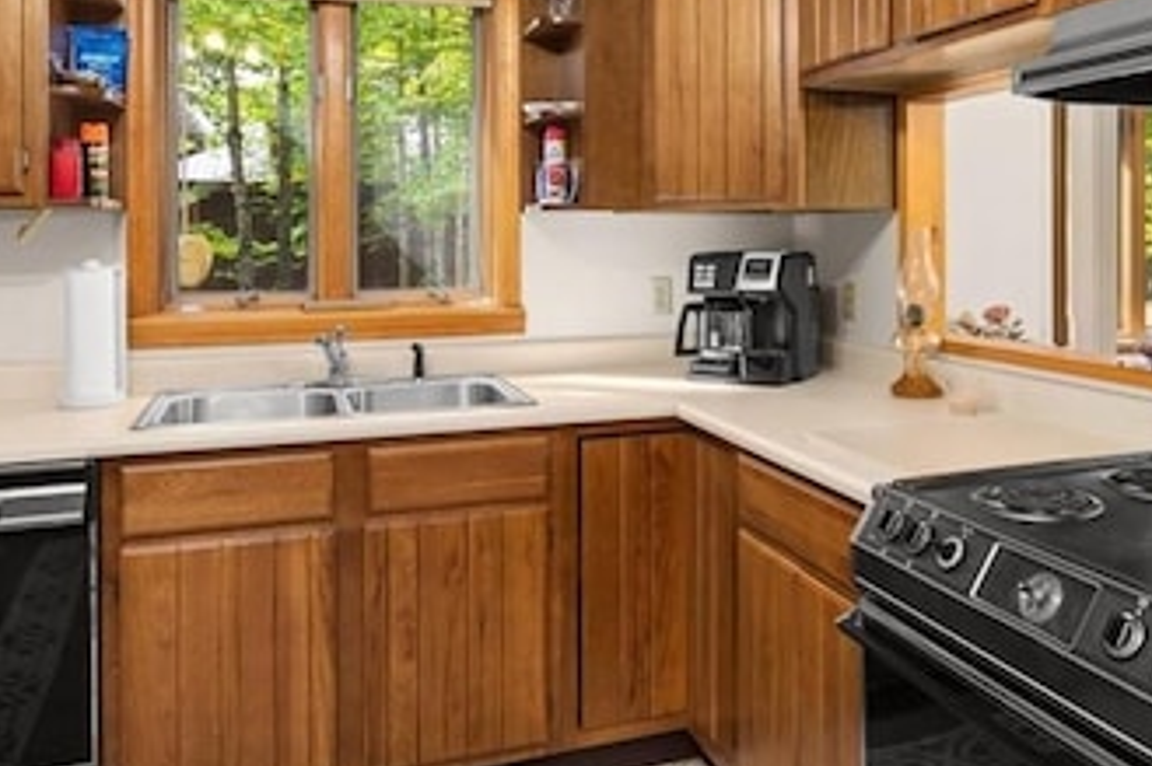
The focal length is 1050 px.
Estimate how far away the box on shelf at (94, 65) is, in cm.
261.9
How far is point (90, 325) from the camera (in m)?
2.506
